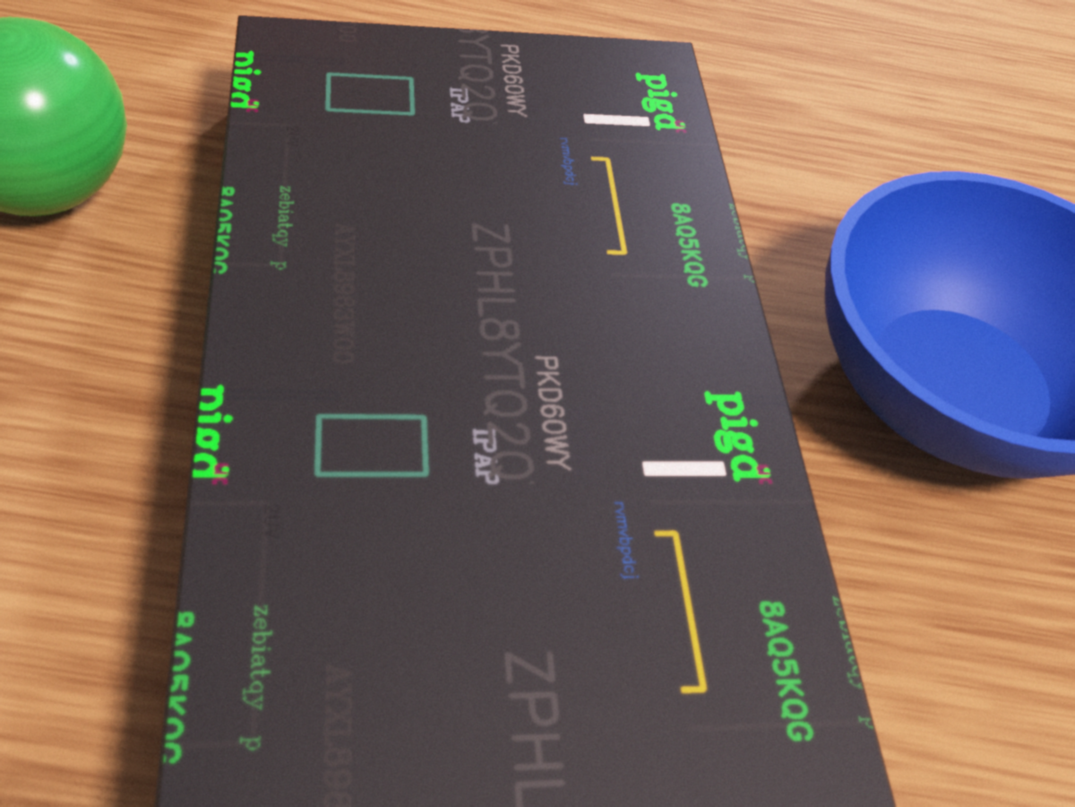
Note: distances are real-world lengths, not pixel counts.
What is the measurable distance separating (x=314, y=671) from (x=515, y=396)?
0.066 meters

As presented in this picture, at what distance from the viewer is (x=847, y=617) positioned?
239 millimetres

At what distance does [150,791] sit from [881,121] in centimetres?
26.0

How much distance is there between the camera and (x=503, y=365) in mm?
232

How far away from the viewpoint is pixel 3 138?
0.245m

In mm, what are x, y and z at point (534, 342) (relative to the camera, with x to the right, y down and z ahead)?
(-1, -12, 236)

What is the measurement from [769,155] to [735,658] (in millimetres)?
169

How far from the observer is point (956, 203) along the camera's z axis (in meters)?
0.284

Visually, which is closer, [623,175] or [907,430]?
[907,430]

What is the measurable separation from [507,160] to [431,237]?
3.1 cm

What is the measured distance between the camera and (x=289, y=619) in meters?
0.194

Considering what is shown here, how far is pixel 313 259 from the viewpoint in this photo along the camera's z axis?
24.2cm

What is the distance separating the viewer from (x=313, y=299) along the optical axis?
9.28 inches

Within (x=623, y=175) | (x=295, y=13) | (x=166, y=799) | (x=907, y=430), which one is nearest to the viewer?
(x=166, y=799)

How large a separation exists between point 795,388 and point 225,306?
0.129 metres

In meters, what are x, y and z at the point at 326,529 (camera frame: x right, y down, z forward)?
(-0.036, 0.022, 0.205)

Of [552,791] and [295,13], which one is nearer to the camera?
[552,791]

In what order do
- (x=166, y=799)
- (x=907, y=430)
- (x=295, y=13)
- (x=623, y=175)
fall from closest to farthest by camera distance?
(x=166, y=799) → (x=907, y=430) → (x=623, y=175) → (x=295, y=13)

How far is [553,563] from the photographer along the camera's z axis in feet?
0.677

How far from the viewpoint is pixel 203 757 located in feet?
0.585

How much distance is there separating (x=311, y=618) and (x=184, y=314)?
3.85 inches

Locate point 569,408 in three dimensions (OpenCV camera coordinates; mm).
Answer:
(6, 1, 228)
